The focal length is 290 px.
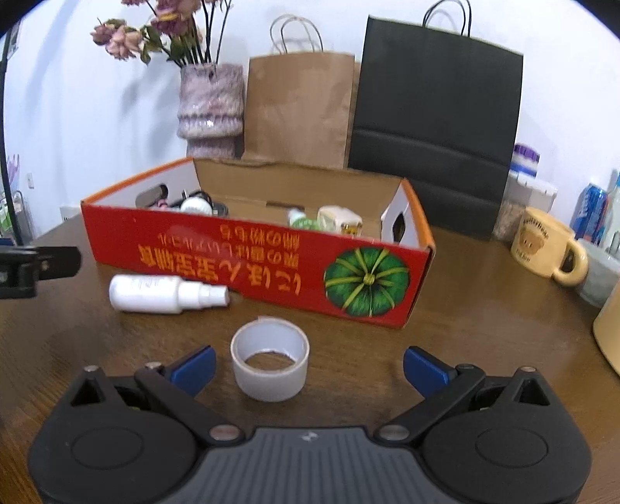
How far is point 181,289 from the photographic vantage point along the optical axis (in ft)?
0.64

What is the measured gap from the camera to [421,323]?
0.736 ft

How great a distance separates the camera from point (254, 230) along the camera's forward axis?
19.2 centimetres

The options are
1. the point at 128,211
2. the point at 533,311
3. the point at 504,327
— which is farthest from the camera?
the point at 533,311

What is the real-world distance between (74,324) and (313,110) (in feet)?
1.50

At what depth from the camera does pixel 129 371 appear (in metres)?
0.15

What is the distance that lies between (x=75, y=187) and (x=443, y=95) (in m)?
1.19

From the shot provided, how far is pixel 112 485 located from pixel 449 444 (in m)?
0.07

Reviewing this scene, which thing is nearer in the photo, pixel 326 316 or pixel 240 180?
pixel 326 316

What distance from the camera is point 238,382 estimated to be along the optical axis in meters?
0.16

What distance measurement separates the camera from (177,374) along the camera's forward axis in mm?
94

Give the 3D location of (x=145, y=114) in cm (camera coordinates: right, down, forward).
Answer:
(-43.5, -43.5, 57.4)

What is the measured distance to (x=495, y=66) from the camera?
0.27 m

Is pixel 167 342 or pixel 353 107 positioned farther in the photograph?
pixel 353 107

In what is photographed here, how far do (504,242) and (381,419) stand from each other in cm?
41.5

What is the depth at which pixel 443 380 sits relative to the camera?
93mm

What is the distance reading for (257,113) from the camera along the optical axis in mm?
468

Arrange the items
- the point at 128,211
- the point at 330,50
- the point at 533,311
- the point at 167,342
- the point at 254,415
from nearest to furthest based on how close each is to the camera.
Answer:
the point at 254,415 < the point at 167,342 < the point at 128,211 < the point at 533,311 < the point at 330,50

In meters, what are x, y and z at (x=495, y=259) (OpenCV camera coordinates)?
(0.263, -0.030, 0.348)

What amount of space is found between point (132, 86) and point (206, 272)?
72.5 centimetres

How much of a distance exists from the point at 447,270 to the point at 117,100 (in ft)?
2.98

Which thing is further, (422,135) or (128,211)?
(422,135)

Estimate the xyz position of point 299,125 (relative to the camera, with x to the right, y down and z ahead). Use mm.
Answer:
(-20, -267, 445)
